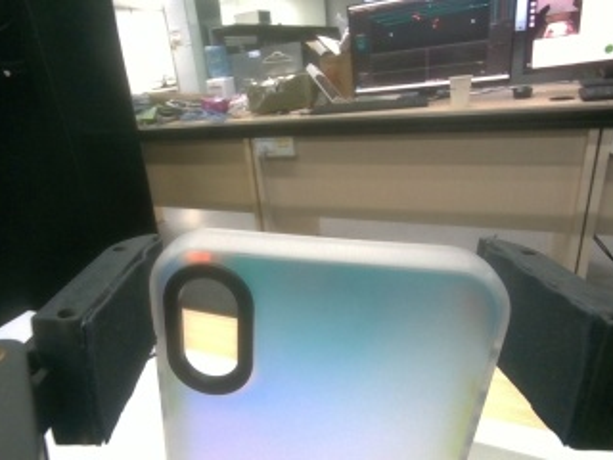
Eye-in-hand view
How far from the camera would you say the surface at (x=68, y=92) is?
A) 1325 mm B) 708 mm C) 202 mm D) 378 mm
A) 1325 mm
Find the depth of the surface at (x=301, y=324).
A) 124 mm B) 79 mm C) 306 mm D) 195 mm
B) 79 mm
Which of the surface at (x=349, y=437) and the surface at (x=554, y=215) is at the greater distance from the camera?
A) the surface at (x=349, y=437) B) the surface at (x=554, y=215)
B) the surface at (x=554, y=215)
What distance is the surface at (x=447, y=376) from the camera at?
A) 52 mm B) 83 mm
B) 83 mm
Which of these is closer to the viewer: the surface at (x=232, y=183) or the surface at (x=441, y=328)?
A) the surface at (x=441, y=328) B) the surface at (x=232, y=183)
A) the surface at (x=441, y=328)
